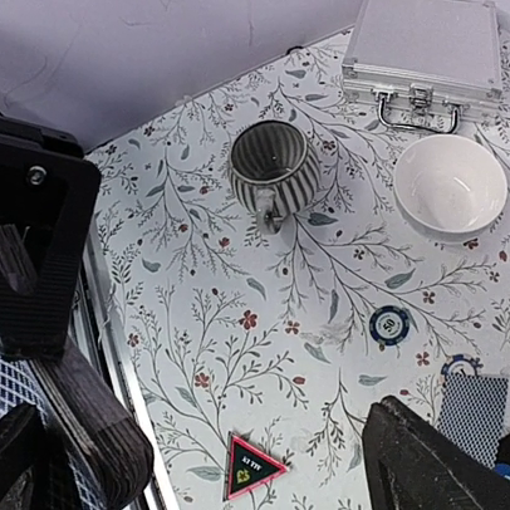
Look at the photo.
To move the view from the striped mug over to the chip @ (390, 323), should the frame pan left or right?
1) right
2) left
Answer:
1
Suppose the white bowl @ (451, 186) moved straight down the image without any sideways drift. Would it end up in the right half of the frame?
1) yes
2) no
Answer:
1
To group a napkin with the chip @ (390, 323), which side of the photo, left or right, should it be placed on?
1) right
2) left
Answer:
1
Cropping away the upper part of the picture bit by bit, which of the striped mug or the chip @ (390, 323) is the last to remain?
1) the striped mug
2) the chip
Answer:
2
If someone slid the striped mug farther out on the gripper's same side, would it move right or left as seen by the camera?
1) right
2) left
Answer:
1
